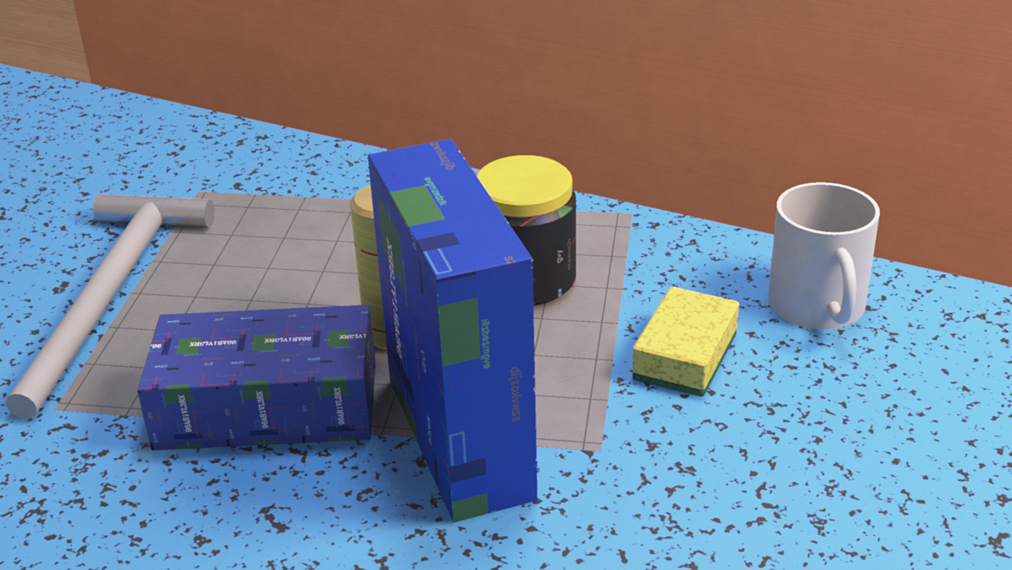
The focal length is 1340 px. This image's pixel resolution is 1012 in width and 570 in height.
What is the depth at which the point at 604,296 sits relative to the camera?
1.159 m

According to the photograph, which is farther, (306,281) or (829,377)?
(306,281)

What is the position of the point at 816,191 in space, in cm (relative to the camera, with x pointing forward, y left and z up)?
(112.7, -26.1, 7.9)

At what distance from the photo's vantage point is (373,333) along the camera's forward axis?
1094 millimetres

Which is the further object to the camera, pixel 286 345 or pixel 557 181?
pixel 557 181

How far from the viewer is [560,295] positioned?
3.772ft

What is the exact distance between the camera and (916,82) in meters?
1.389

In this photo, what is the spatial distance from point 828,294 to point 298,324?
0.427m

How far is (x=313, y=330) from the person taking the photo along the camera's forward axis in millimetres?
1029

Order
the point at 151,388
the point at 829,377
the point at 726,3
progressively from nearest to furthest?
the point at 151,388
the point at 829,377
the point at 726,3

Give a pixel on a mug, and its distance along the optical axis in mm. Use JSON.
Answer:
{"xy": [821, 260], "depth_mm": 1073}

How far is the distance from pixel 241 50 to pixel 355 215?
832 mm

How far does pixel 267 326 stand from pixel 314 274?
0.171 meters

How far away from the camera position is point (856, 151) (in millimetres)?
1462

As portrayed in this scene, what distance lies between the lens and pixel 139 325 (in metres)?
1.142

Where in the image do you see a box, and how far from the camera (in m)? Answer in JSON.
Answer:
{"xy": [259, 377], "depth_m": 0.982}

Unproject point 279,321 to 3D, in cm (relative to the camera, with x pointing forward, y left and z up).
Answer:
(104.0, 17.6, -2.8)

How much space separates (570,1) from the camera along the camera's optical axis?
152.4 centimetres

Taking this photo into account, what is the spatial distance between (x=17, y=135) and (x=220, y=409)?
0.605 m
